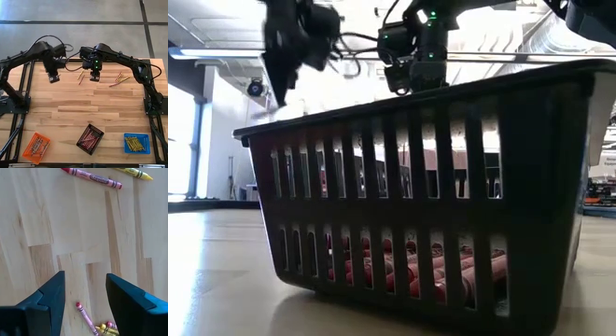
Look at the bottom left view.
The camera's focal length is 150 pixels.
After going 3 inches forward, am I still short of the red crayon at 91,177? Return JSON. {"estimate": true}
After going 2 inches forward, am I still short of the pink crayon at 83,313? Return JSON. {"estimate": true}
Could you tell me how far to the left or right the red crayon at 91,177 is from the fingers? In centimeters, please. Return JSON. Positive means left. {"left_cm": -1.4}
